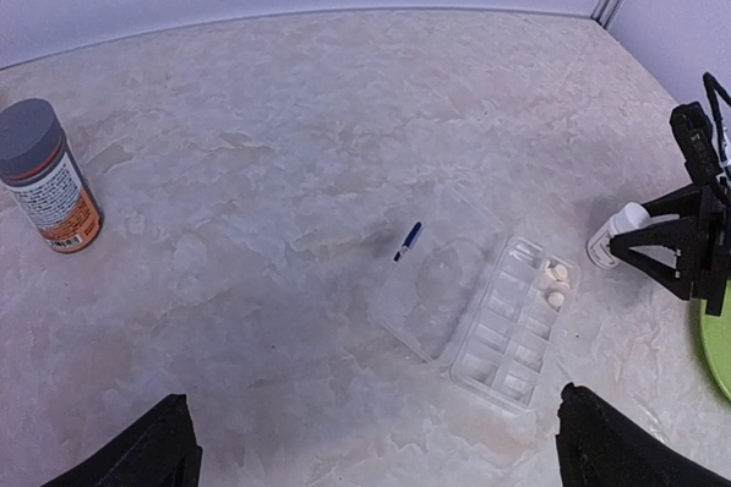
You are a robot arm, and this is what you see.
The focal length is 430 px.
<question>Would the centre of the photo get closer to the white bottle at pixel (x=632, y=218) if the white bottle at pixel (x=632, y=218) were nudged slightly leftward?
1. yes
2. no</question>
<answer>1. yes</answer>
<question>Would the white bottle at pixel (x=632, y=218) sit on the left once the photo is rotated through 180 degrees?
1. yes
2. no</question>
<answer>1. yes</answer>
